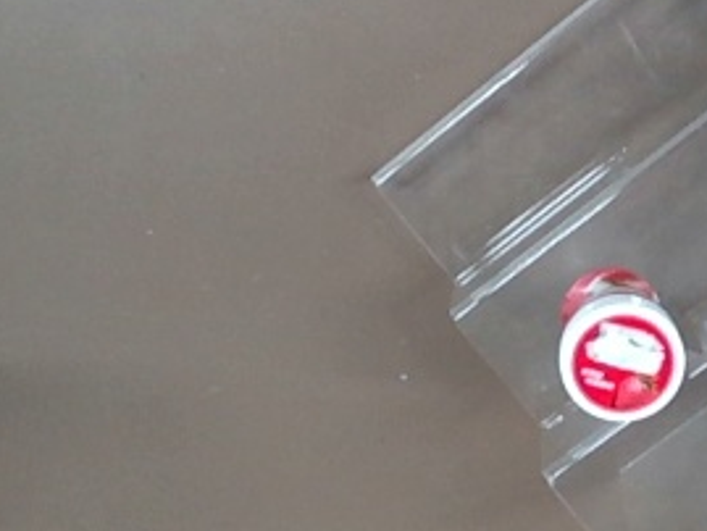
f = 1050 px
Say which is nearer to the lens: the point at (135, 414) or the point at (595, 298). The point at (595, 298)
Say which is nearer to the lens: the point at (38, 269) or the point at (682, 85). The point at (682, 85)
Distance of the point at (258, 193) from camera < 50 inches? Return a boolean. True
